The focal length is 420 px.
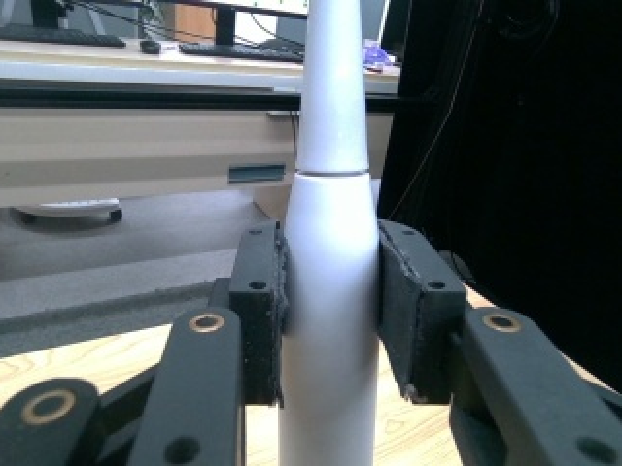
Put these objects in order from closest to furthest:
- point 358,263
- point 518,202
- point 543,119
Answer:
point 358,263 < point 543,119 < point 518,202

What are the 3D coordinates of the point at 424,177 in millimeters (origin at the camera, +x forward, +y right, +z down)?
(1324, 347, -171)

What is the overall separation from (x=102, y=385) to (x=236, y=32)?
64.35 inches

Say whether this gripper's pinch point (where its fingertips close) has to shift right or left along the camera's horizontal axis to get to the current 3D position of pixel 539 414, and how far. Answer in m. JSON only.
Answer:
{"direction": "right", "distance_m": 0.026}

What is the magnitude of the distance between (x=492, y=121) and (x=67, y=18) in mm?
1388

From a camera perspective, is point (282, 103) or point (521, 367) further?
point (282, 103)

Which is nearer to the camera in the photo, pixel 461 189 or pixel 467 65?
pixel 467 65

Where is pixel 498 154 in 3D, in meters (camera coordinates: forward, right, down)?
(1.281, 0.552, -0.233)

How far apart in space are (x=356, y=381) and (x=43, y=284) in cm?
146.0

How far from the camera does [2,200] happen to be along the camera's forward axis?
108.9cm

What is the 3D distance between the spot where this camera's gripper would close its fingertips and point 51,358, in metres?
0.345

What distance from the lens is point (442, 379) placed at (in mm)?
81

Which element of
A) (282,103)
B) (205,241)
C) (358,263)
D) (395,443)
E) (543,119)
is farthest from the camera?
(205,241)

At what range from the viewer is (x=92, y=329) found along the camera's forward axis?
1144 mm

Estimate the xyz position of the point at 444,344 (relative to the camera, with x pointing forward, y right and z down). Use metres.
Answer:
(0.080, 0.024, 0.021)

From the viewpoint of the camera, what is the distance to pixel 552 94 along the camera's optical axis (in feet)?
3.539

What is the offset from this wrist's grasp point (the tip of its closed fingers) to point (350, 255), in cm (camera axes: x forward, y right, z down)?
(-2.0, 0.6, -0.3)

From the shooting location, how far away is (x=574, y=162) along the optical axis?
3.478 feet

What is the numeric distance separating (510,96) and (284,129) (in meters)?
0.676

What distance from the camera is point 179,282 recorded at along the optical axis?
1388 millimetres

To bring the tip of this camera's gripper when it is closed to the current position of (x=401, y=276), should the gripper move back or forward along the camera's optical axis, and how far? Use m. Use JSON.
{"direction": "back", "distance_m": 0.028}

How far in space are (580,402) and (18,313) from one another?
141.8 centimetres

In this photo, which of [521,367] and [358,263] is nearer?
[521,367]

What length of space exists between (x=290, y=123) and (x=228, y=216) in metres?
0.617

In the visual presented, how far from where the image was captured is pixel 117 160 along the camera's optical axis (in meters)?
1.191

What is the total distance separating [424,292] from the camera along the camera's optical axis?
77 millimetres

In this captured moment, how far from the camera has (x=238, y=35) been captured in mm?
1673
